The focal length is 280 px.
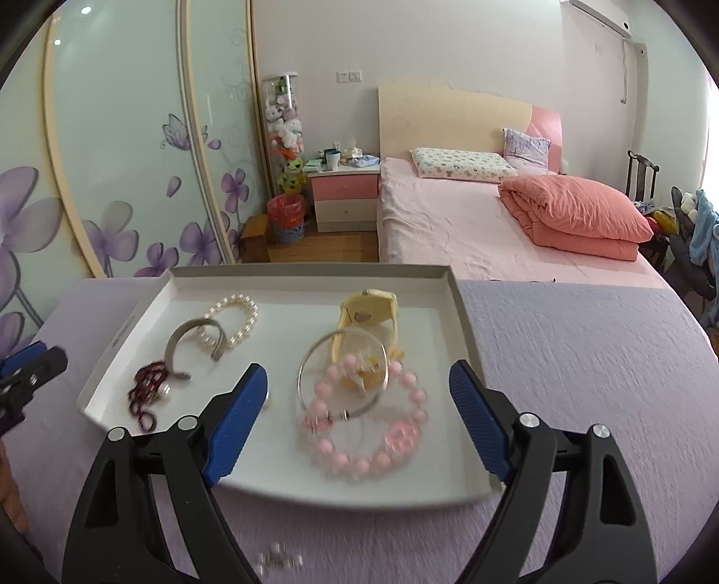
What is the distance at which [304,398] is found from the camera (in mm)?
192

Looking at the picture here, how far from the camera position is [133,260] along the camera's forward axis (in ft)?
2.57

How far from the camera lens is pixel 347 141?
1.83 metres

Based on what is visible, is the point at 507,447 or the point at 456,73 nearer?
the point at 507,447

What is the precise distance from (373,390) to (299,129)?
1.97 meters

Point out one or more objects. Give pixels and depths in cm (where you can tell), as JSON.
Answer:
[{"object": "grey cuff", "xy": [178, 344], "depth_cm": 23.2}, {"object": "pearl bracelet", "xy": [233, 315]}, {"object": "thin silver bangle", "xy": [309, 363]}, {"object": "pink bead bracelet", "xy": [414, 394]}, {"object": "white tray", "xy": [286, 488], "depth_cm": 13.8}, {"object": "yellow watch", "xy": [373, 308], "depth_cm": 22.6}]

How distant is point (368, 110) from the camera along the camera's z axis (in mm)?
1684

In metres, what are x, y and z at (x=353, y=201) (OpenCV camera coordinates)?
(-0.032, -0.603, 1.787)

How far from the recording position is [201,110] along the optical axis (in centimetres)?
102.9

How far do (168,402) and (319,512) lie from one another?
154 mm

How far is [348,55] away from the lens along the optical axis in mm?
1420

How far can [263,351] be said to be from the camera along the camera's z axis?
227 mm

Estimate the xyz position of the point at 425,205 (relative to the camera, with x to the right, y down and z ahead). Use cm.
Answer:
(30.4, -39.3, 120.3)

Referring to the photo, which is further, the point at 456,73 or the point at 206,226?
the point at 456,73

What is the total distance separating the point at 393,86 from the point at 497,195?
1.05 metres

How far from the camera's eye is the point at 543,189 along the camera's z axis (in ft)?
2.85

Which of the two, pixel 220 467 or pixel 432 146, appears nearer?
pixel 220 467

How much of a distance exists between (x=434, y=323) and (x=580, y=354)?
0.16 meters
